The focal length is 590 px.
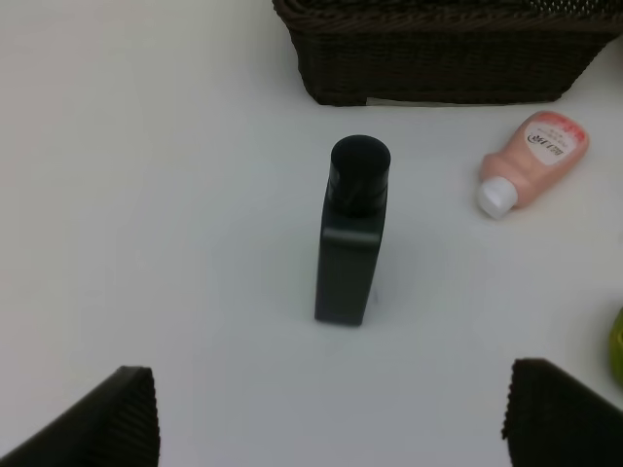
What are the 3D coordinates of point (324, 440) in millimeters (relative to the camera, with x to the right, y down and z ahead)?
(5, 122, 357)

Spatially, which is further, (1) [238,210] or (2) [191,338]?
(1) [238,210]

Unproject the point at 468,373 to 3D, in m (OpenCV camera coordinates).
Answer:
(0.099, 0.088, 0.387)

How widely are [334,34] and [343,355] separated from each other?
0.241m

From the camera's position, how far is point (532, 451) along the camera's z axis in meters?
0.110

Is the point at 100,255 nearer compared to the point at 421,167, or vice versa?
the point at 100,255

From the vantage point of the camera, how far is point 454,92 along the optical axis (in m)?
0.525

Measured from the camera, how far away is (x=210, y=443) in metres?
0.353

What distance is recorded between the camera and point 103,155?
1.584ft

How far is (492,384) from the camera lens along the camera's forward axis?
383mm

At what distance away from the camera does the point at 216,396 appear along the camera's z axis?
1.213 ft

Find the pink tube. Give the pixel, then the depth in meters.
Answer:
(534, 161), 0.462 meters

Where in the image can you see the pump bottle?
(352, 234)

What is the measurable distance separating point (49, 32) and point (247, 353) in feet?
1.270

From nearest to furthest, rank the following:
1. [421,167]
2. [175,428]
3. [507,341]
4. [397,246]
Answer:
[175,428]
[507,341]
[397,246]
[421,167]

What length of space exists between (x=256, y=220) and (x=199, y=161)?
77mm

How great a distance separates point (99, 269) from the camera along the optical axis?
16.52 inches

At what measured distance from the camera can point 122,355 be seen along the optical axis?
38.3 centimetres

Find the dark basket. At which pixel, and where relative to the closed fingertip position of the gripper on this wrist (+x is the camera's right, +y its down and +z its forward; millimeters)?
(438,58), offset (96, -176, 359)

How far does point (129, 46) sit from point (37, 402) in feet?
1.133
